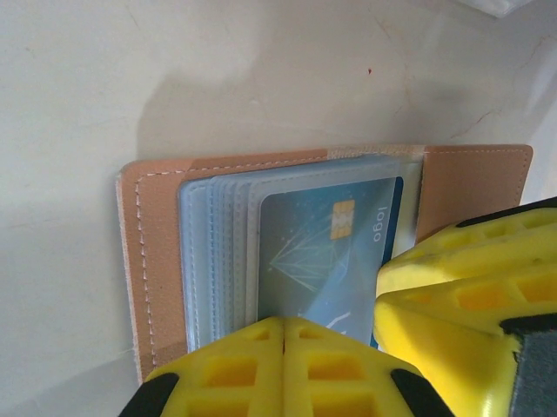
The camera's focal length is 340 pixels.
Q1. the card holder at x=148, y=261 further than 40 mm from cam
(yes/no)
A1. yes

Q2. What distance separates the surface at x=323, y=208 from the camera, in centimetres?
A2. 9.5 cm

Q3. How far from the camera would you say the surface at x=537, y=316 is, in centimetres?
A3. 6.7 cm

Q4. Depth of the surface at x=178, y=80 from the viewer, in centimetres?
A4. 7.6 cm

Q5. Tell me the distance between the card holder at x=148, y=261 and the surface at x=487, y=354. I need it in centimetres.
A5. 7.4 cm

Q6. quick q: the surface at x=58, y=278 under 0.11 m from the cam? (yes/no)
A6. yes

